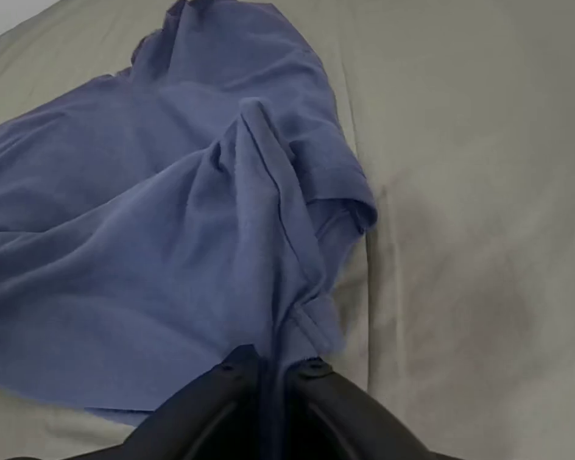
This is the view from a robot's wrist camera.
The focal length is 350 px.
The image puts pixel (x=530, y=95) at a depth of 21.1 cm.
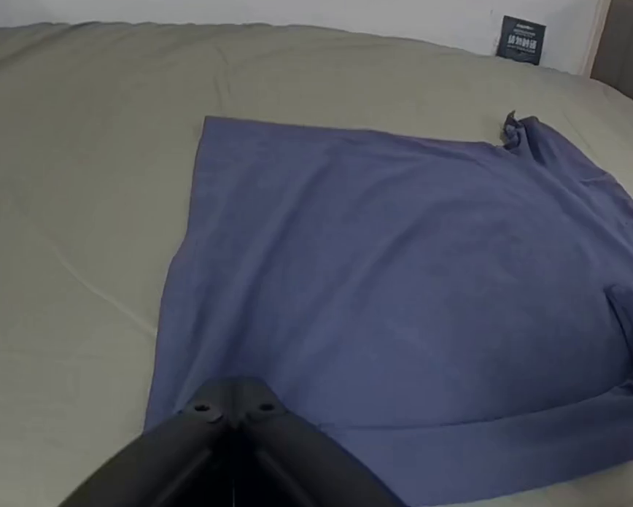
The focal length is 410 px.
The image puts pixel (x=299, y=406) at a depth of 27.1 cm.
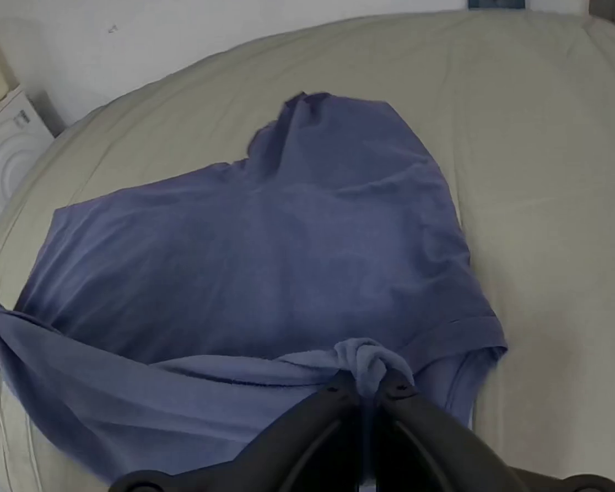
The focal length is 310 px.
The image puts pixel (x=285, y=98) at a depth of 43.2 cm.
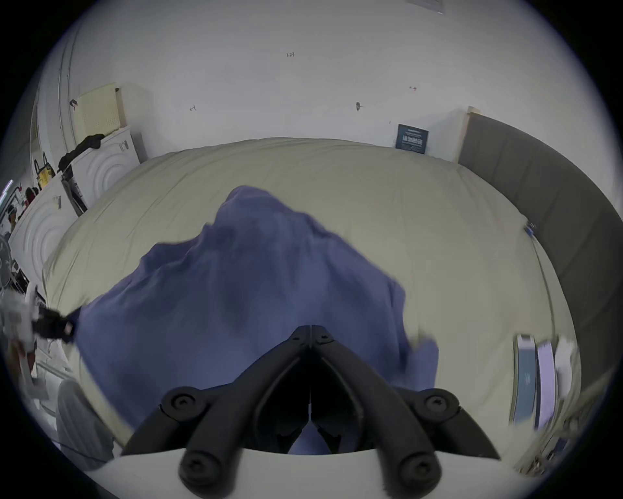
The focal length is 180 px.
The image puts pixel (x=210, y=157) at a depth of 66.6 cm.
